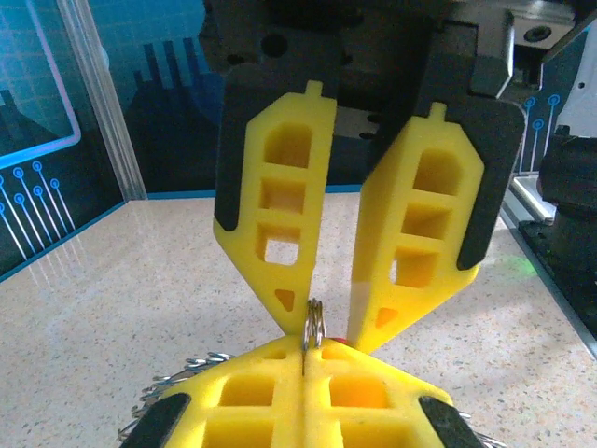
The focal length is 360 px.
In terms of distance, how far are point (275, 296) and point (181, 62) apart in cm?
72.9

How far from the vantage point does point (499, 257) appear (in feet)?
1.40

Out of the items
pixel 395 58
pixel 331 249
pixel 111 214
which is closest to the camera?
pixel 395 58

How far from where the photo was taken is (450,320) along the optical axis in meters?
0.34

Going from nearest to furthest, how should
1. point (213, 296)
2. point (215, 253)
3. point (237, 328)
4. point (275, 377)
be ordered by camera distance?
1. point (275, 377)
2. point (237, 328)
3. point (213, 296)
4. point (215, 253)

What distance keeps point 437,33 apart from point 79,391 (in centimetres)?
37.9

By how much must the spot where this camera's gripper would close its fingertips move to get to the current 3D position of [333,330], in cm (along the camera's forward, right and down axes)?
(25.7, 3.3, 6.9)

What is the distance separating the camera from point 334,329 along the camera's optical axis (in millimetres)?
352

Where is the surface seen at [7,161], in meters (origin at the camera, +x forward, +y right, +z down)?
(0.579, -0.469, -0.101)

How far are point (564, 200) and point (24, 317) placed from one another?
2.000ft

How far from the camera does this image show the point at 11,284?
0.52 metres

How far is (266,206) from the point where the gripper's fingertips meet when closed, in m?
0.04

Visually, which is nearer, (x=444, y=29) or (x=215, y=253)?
(x=444, y=29)

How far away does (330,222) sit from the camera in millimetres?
566

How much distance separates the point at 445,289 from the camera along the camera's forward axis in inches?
3.56

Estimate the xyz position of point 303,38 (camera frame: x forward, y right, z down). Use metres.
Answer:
(0.083, 0.001, -0.043)

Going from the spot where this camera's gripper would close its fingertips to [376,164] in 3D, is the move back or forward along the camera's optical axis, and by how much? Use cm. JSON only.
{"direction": "forward", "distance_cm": 2.3}

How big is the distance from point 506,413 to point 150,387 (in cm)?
28.1

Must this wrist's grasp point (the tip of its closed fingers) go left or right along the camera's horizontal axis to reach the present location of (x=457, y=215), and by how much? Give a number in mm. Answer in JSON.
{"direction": "right", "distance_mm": 37}

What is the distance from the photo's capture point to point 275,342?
85 millimetres

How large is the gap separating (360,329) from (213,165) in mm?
735

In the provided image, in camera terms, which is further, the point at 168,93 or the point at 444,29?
the point at 168,93

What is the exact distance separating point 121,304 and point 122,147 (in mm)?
473

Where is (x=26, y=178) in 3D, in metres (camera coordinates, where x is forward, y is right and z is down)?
(0.607, -0.460, -0.076)

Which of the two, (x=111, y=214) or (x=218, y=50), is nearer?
(x=218, y=50)

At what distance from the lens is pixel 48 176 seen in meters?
0.65

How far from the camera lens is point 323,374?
7.1cm
